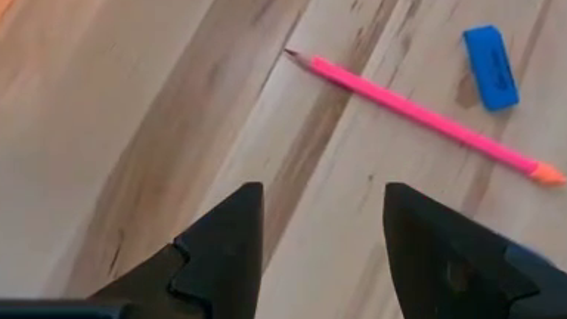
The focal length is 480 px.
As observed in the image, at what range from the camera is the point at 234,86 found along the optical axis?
24.4 cm

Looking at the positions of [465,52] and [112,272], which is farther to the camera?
[465,52]

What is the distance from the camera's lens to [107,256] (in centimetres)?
22.5

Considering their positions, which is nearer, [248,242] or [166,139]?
[248,242]

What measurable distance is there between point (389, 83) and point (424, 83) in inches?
0.91

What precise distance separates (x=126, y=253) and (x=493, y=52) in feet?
0.768

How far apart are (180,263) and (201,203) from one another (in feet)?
0.559

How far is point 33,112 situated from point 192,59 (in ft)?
0.254

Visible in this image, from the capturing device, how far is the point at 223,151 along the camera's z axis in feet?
0.792

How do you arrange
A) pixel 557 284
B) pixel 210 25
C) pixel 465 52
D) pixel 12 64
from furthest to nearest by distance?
pixel 465 52 → pixel 210 25 → pixel 12 64 → pixel 557 284

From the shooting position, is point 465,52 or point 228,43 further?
point 465,52

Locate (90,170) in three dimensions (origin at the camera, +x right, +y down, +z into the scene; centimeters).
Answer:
(-9.0, 0.5, 22.4)

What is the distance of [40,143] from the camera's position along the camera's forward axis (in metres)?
0.219

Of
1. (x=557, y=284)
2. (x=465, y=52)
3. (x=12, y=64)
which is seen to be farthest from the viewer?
(x=465, y=52)

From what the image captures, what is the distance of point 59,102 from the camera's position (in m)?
0.221

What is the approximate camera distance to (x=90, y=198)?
8.82 inches

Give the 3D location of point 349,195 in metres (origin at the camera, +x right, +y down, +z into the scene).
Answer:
(0.035, 0.019, 0.259)

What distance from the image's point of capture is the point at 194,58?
239mm

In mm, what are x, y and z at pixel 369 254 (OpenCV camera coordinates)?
(47, 51, 261)

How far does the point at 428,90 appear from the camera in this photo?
27.5 cm

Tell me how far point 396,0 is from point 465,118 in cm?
8.1

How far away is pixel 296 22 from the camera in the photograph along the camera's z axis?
0.254m

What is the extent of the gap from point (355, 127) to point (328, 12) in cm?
6.5
